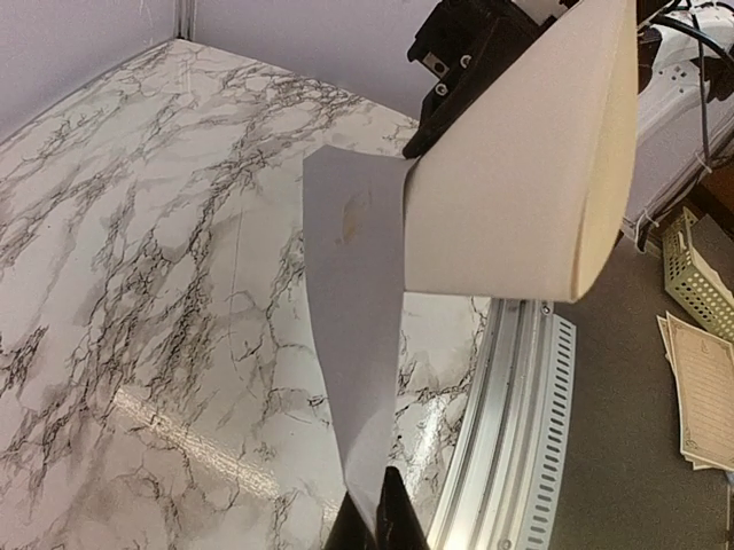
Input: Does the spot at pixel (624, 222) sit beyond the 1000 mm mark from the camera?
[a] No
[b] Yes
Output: [a] No
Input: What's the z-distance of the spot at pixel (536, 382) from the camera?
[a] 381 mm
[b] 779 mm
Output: [a] 381 mm
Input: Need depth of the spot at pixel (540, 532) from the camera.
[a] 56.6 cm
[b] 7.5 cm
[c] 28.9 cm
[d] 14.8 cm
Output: [c] 28.9 cm
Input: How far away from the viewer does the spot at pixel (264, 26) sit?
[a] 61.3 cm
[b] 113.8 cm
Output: [a] 61.3 cm
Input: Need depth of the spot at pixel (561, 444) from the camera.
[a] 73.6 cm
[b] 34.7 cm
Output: [b] 34.7 cm
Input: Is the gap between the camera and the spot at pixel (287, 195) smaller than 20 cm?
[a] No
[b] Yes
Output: [a] No
